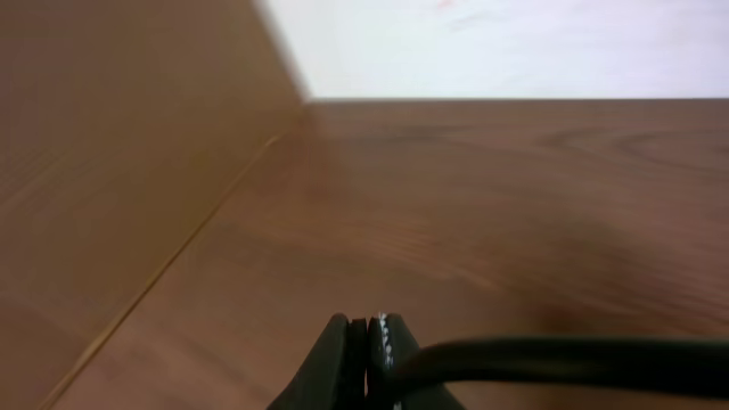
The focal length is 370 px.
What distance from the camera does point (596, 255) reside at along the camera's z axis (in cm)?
39.8

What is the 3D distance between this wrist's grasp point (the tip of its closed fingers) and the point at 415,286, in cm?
35.6

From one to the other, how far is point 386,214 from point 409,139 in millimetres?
166

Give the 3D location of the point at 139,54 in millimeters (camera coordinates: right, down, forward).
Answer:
(-344, -229, 553)

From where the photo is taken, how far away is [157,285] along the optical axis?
23.05 inches

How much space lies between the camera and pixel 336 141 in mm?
695

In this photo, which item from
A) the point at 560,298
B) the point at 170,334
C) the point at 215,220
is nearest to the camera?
the point at 560,298

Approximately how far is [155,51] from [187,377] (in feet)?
1.57

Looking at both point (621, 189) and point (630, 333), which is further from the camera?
point (621, 189)

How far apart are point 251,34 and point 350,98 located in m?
0.22

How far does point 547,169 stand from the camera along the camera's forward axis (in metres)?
0.50

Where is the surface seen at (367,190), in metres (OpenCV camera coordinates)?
(0.000, -0.023, 0.580)

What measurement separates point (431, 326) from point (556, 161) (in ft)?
0.94

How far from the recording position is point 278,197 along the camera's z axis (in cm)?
63.8

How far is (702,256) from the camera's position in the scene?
0.36 metres

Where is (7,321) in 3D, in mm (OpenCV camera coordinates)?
(-473, 152, 482)

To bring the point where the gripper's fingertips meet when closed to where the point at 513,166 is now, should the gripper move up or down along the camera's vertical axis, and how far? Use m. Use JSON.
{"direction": "up", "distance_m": 0.088}

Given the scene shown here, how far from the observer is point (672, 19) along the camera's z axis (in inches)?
17.31

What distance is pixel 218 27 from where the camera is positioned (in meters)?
0.65

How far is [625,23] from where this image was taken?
1.517 ft

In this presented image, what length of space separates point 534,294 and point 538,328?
38 mm

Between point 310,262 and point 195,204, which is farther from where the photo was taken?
point 195,204

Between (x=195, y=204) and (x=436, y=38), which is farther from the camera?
(x=195, y=204)

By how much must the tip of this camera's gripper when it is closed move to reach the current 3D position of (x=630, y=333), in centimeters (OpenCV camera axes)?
(24.5, 8.5, 24.5)

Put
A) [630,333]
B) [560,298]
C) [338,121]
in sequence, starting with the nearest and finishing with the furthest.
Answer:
[630,333], [560,298], [338,121]

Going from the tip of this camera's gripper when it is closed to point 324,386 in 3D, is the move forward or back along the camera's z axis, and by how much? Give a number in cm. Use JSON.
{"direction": "back", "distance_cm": 3.3}

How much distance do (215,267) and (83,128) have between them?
0.27 m
